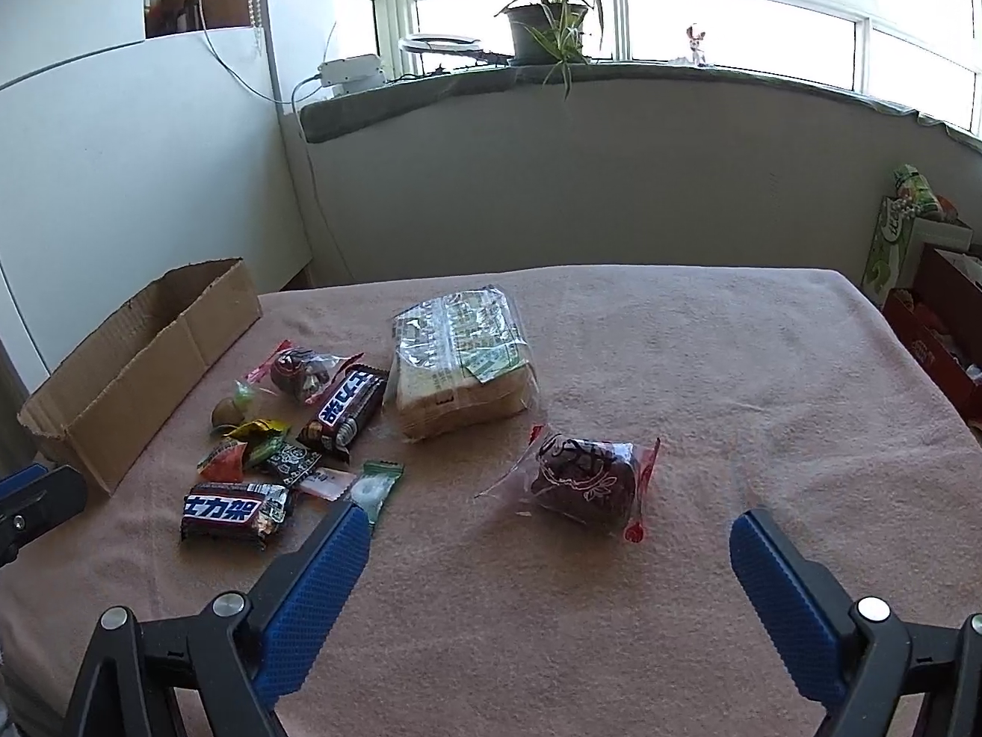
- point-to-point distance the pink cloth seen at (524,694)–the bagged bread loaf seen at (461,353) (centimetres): 17.1
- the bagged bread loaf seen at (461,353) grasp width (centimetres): 7.8
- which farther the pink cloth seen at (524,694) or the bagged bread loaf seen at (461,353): bagged bread loaf
